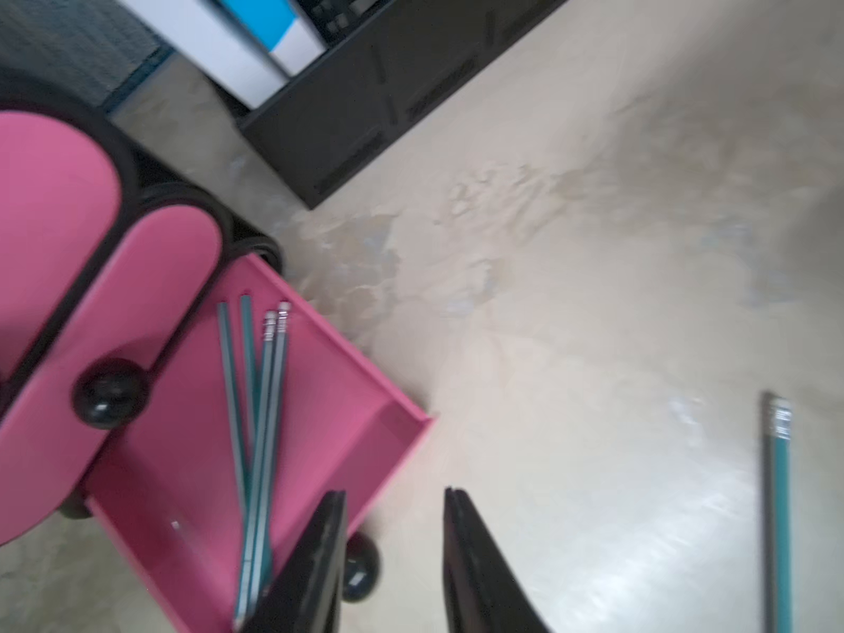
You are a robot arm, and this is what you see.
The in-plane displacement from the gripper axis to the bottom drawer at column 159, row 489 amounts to 15.6cm to the left and 11.2cm down.
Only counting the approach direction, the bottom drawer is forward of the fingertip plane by 9.3cm.
